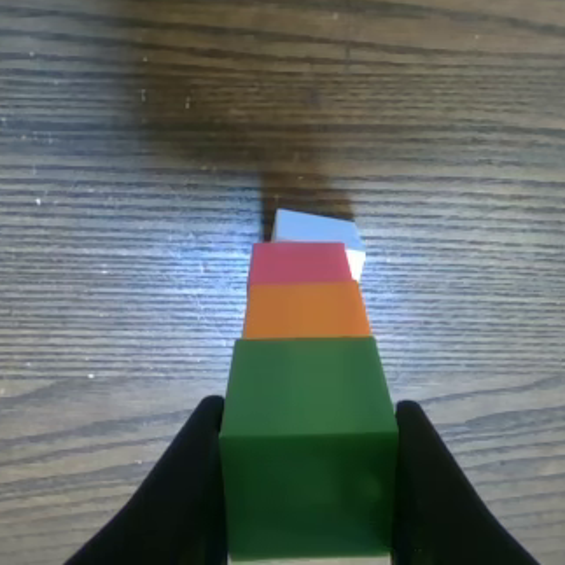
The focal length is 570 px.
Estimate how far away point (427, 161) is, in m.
0.179
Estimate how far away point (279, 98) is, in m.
0.170
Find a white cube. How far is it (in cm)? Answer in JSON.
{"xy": [299, 226], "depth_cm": 17.9}
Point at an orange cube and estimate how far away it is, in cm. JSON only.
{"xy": [296, 310], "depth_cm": 12.1}
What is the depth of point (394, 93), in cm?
17.1
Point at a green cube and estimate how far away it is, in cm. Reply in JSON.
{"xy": [306, 427], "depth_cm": 8.6}
